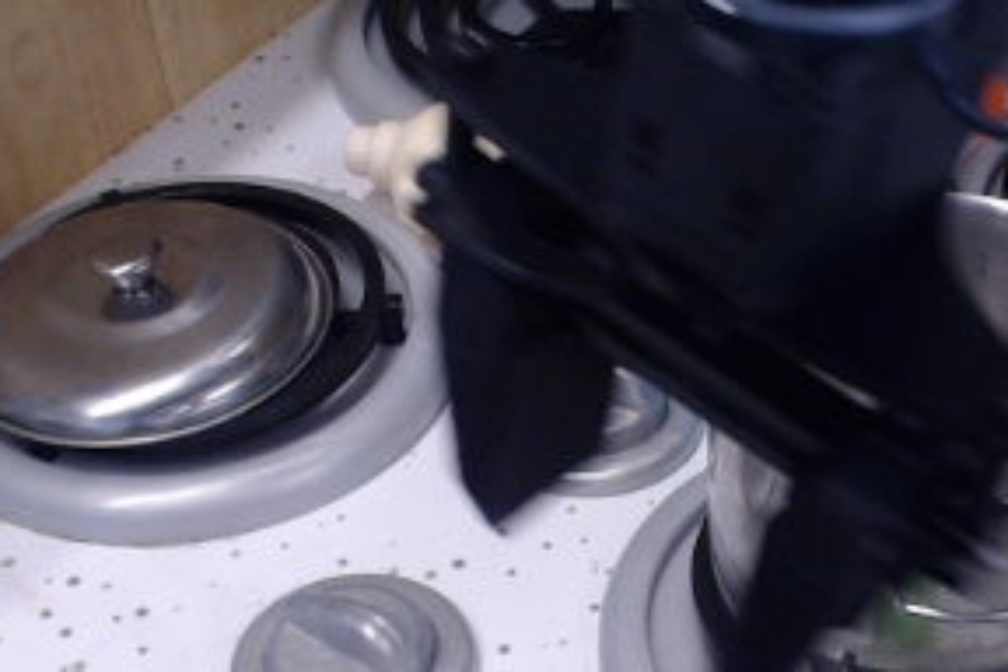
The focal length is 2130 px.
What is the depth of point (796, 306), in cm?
26.4
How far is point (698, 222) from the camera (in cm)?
26.0
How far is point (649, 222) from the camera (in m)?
0.265
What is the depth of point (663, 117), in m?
0.255
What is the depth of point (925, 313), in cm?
26.8
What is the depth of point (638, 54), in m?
0.252
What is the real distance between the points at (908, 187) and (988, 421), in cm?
4.0
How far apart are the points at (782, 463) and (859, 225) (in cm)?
3.3
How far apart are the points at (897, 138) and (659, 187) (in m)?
0.031
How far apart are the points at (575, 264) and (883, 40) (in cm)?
6.9
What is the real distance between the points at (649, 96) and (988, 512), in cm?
6.7
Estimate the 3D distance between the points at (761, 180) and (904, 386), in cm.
3.0
